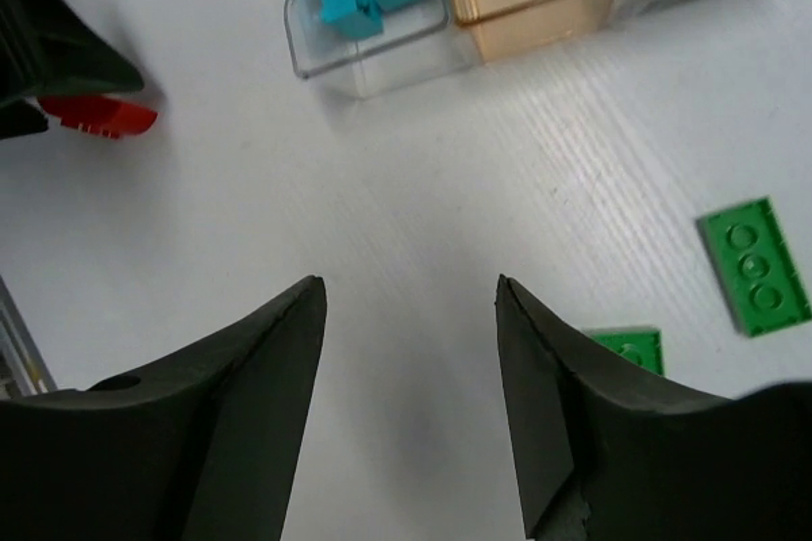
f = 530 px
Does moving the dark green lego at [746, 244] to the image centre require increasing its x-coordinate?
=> no
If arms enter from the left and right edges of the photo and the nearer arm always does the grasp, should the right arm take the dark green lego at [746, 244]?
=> yes
